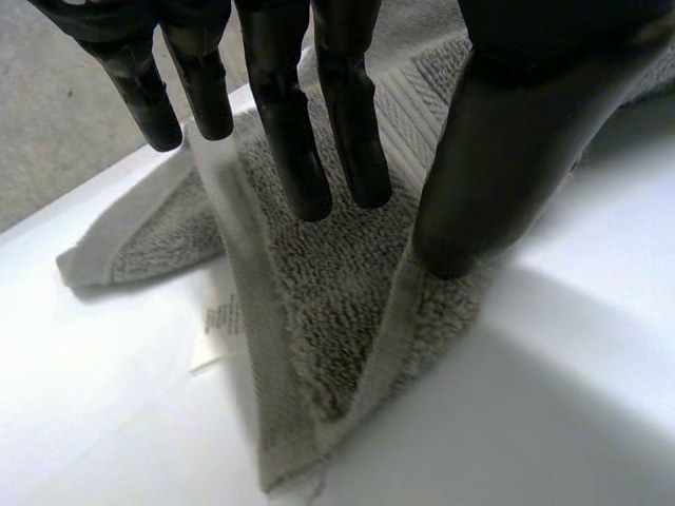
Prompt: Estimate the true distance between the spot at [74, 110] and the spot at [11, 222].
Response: ~174 millimetres

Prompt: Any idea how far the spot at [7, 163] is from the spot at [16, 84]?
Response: ~100 millimetres

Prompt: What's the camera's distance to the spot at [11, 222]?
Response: ~552 millimetres

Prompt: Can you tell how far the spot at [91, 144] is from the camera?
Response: ~568 millimetres

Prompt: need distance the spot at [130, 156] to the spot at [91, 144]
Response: ~53 millimetres

